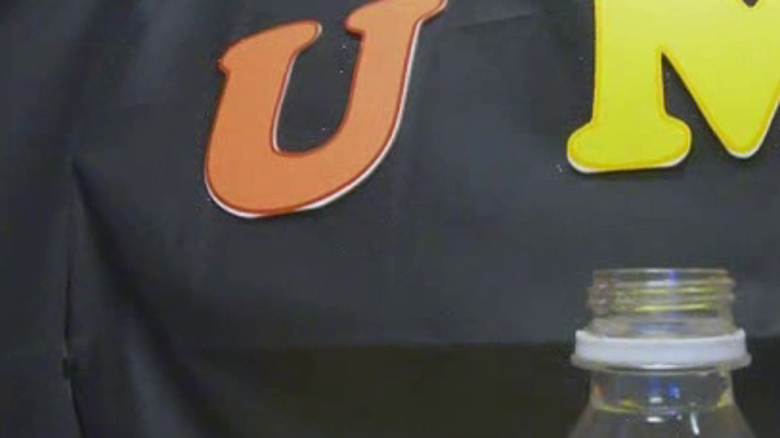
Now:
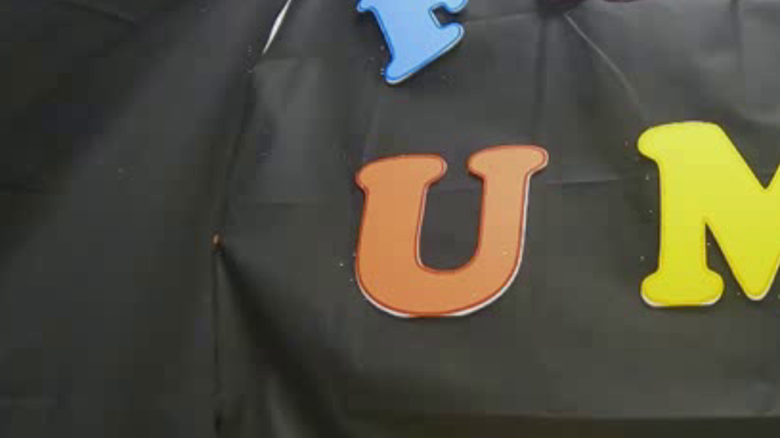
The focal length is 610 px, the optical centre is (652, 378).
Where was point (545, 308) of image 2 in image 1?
[430, 190]
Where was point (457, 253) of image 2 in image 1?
[321, 128]
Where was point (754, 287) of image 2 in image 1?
[739, 140]
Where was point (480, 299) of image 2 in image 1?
[343, 182]
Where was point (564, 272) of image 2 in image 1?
[459, 138]
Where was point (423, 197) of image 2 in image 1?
[289, 69]
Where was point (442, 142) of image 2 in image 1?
[323, 6]
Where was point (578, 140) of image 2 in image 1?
out of view
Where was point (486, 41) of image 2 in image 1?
out of view
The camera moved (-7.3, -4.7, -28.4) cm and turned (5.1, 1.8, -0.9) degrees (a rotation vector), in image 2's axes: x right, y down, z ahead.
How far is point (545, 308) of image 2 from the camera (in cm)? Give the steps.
Match in image 1: (430, 190)
Lens distortion: too large to triangulate
Depth ≈ 79.3 cm
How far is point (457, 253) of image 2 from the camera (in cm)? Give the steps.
Match in image 1: (321, 128)
Lens distortion: too large to triangulate
Depth ≈ 79.9 cm
